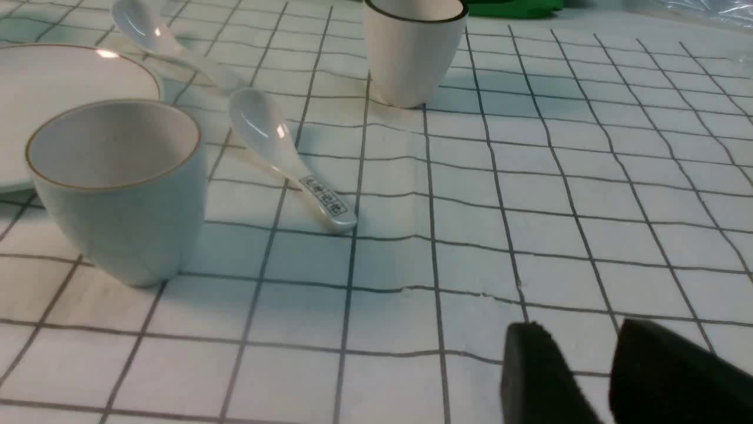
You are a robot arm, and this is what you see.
**Question:** Measure the straight-line distance from the plate seen at (59,88) to the cup seen at (117,188). Measure in cm. No need to be exact. Digits only.
**Answer:** 23

**Question:** Report the longest visible dimension of the cup. Measure in cm. No need to be exact. Digits only.
**Answer:** 9

**Question:** How far into the scene is the spoon, counting from the camera? Measure in cm. No need to be exact. Digits only.
**Answer:** 48

**Question:** Looking at this photo, what's the depth of the cup? Measure in cm. No need to be exact. Digits only.
**Answer:** 22

**Question:** Along the viewing direction, how far away is the plate? Measure in cm. No need to be exact. Digits only.
**Answer:** 39

